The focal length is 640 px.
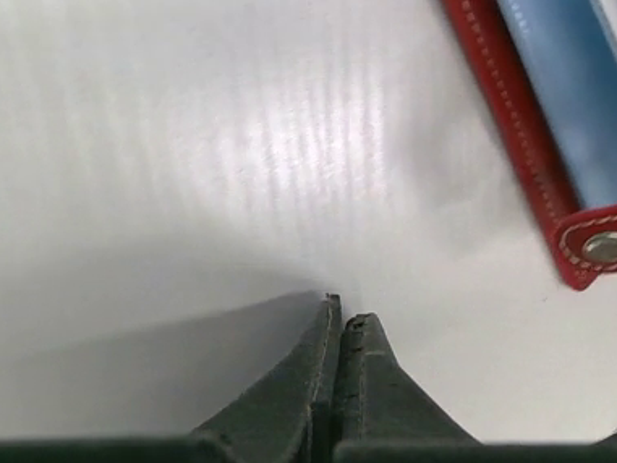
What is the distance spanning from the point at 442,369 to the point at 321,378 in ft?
0.269

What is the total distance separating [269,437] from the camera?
77mm

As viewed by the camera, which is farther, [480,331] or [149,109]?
[480,331]

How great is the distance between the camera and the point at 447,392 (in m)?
0.176

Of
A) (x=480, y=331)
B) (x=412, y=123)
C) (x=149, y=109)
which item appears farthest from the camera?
(x=480, y=331)

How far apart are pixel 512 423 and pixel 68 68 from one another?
0.515 feet

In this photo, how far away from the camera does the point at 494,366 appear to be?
0.181 m

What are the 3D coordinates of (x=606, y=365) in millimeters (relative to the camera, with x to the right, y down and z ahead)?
(100, 45, 202)

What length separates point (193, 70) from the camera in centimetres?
12.3

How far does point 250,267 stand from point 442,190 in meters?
0.051

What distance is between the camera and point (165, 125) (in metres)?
0.125

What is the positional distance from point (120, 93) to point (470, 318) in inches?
4.15

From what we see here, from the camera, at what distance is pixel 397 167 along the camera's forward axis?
0.147 metres

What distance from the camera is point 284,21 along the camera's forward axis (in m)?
0.127

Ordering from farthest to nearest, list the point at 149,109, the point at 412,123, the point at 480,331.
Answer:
the point at 480,331 → the point at 412,123 → the point at 149,109

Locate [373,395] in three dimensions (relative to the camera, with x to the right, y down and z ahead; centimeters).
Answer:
(1.0, 2.4, 9.1)

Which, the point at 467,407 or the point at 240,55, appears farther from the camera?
the point at 467,407

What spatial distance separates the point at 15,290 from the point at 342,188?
6.8 cm

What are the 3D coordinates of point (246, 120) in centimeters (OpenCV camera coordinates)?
(-1.2, -2.2, 13.0)

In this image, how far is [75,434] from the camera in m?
0.136

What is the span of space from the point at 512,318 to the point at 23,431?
0.125 metres

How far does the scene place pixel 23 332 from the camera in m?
0.126

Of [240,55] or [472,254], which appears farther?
[472,254]
